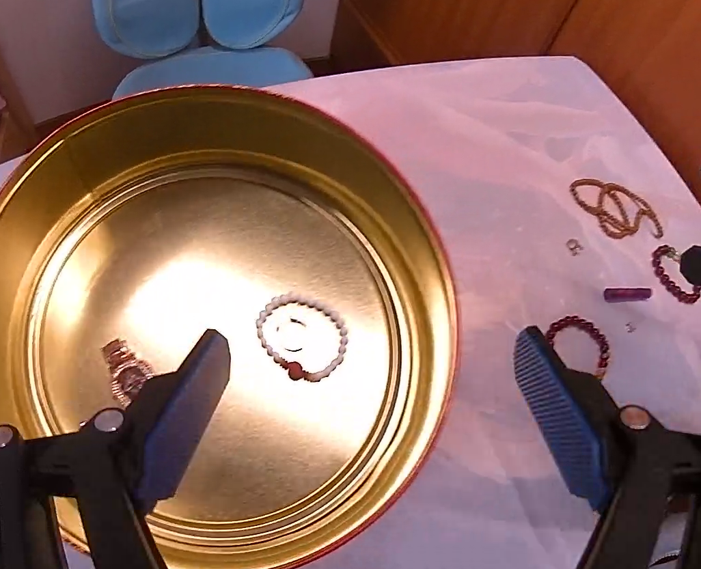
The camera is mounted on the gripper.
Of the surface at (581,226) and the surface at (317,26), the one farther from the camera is the surface at (317,26).
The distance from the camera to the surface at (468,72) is 40.7 cm.
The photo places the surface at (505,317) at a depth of 29.4 cm.
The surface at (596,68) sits 52.1 cm from the camera.
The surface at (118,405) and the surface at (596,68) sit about 73.9 cm from each other.
